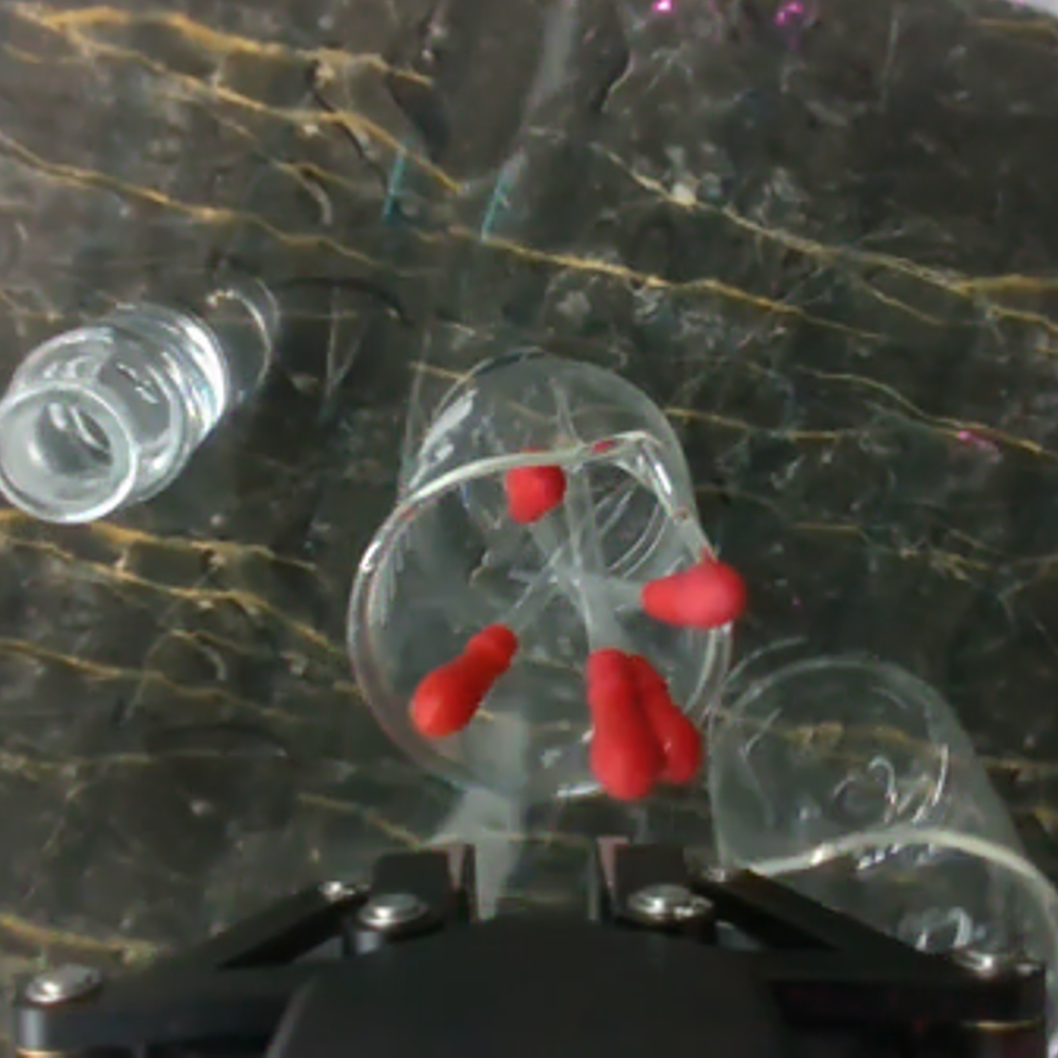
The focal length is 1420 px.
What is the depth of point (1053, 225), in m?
0.39
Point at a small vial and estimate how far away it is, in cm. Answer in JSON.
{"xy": [121, 395], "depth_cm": 34.4}
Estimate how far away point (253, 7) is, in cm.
37.5
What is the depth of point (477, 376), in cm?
40.4
